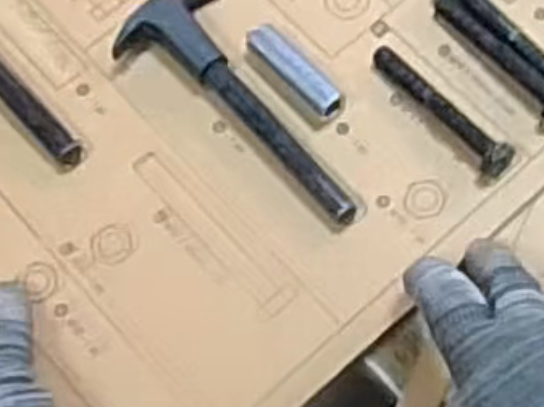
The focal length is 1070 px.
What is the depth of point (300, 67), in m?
0.454
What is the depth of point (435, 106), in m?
0.444
